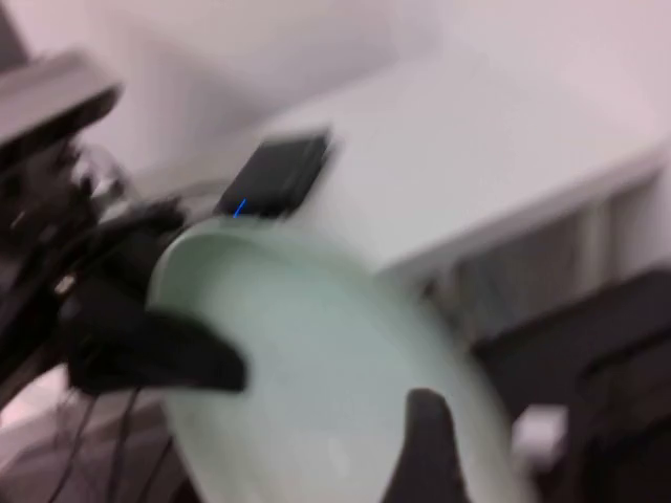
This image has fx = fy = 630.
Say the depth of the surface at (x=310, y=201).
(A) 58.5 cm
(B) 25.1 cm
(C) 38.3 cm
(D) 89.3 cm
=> D
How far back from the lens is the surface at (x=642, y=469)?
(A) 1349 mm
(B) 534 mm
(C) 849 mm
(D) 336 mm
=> B
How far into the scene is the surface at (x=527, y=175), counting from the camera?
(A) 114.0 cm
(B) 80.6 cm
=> B
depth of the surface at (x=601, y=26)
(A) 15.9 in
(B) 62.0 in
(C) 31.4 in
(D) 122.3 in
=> C
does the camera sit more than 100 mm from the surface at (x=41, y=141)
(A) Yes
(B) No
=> A
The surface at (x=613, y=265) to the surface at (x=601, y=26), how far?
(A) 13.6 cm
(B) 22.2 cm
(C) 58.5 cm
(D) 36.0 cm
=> D
